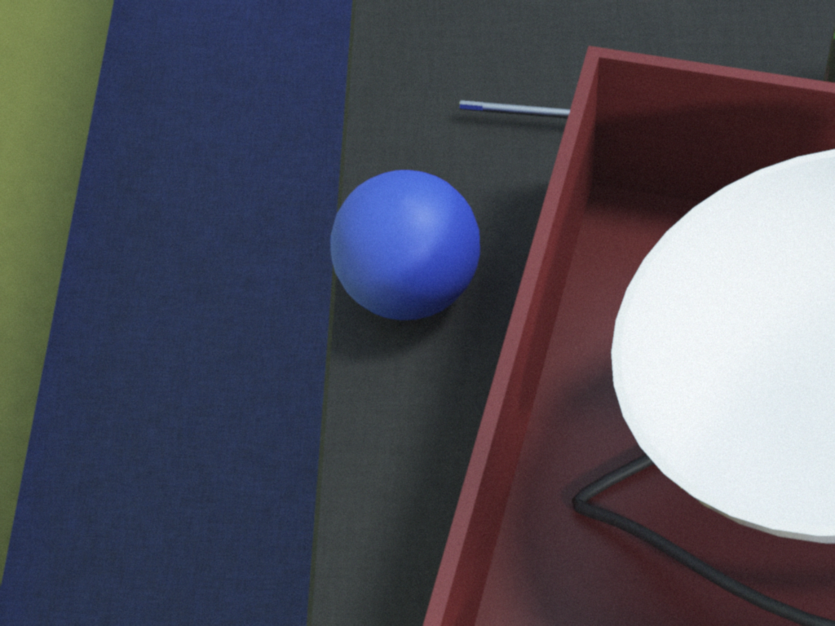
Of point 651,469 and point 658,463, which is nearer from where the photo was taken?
point 658,463

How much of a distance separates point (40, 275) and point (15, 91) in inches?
6.82

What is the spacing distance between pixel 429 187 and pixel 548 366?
0.266 feet

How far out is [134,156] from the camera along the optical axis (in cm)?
169.6

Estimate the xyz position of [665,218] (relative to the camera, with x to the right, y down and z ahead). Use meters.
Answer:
(0.099, -0.038, 0.687)

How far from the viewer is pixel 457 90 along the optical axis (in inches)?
29.07

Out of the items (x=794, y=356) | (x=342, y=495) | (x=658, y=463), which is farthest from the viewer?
(x=342, y=495)

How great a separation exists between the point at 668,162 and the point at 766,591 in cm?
18.1

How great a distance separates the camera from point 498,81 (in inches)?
29.16

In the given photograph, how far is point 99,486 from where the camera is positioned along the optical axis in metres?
1.469

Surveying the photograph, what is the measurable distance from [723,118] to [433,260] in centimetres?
12.5

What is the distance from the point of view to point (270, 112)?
172.3cm

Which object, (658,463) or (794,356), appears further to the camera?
(794,356)

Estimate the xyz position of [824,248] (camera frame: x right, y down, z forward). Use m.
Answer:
(0.141, -0.022, 0.593)

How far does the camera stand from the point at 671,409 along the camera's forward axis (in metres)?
0.566

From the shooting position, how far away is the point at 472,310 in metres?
0.667

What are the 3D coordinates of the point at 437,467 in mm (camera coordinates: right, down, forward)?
(7, 56, 625)

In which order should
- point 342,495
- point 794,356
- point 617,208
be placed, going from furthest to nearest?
point 617,208 > point 342,495 > point 794,356

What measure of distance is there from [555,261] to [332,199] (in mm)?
1039

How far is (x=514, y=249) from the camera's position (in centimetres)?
68.5

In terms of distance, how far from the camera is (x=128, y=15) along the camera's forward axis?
5.962 ft

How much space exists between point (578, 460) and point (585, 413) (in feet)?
0.068

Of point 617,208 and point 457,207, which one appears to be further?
point 617,208
